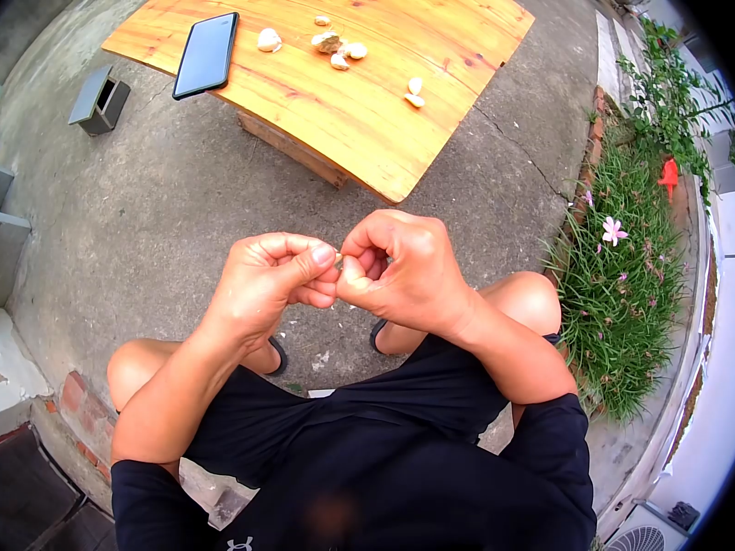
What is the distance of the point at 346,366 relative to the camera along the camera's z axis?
2.577 ft

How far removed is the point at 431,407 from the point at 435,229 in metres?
0.34

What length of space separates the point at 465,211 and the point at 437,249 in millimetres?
721

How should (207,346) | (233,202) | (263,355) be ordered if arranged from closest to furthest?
(207,346) < (263,355) < (233,202)

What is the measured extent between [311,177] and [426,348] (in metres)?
0.57

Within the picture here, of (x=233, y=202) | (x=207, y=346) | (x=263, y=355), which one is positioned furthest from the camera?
(x=233, y=202)

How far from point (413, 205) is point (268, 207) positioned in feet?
1.41

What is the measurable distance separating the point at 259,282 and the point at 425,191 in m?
0.73

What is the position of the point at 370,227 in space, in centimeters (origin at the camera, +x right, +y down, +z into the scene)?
(0.3, -3.8, 22.3)

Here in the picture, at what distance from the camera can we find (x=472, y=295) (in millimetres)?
252

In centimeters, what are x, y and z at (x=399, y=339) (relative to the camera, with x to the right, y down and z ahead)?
(7.9, 15.5, 67.4)

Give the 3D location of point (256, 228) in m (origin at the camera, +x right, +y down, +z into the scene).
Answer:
(-0.315, -0.135, 0.753)

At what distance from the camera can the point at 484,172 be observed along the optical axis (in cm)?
87.7

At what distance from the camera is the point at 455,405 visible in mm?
421

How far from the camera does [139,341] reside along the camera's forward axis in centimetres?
28.2

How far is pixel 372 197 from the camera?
80.1 centimetres

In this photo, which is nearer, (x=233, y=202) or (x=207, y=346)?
(x=207, y=346)

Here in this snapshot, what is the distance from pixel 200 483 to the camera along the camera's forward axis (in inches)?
25.89

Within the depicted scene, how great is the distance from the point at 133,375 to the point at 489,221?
98.2 centimetres

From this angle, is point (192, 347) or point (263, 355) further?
point (263, 355)

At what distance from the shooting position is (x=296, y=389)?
2.495 ft

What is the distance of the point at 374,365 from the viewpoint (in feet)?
2.62
